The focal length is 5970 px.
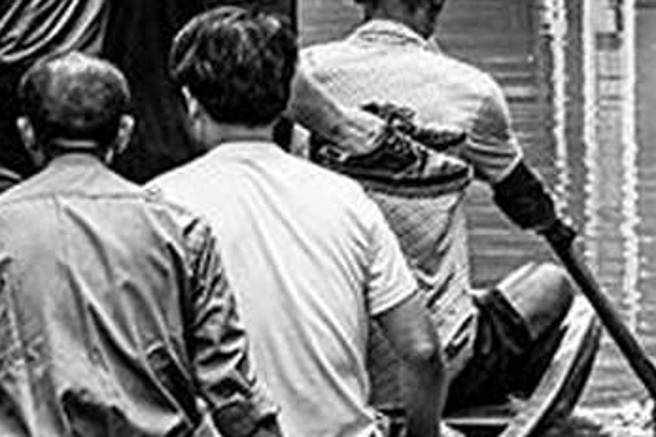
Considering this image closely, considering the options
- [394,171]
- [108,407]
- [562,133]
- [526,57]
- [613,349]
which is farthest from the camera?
[526,57]

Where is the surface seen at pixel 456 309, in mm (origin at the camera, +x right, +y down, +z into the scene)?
(351, 248, 16314)

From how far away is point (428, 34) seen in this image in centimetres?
1604

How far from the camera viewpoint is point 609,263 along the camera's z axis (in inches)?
866

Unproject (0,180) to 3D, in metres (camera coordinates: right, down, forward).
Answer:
(-0.73, -0.08, 13.41)

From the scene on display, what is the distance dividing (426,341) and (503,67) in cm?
1964

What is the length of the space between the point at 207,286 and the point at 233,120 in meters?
0.85

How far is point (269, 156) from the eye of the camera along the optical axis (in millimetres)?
13444

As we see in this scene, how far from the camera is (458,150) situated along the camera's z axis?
16.0 m

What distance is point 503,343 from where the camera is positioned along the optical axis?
16858 mm

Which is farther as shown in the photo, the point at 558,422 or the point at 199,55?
the point at 558,422

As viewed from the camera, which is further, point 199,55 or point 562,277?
point 562,277

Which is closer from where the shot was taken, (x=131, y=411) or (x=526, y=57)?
(x=131, y=411)

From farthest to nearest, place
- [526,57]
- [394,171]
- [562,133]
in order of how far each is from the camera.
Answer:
1. [526,57]
2. [562,133]
3. [394,171]

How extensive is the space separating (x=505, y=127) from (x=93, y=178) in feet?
12.3

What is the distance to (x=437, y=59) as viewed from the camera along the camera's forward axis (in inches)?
627

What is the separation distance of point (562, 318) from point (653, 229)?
19.9 ft

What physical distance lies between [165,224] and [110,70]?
41 cm

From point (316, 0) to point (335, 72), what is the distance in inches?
940

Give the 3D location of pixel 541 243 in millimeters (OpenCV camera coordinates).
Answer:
(819, 94, 22896)

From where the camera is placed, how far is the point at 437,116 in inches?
628

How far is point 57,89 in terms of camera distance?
41.5 feet

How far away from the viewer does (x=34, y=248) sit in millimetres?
12453
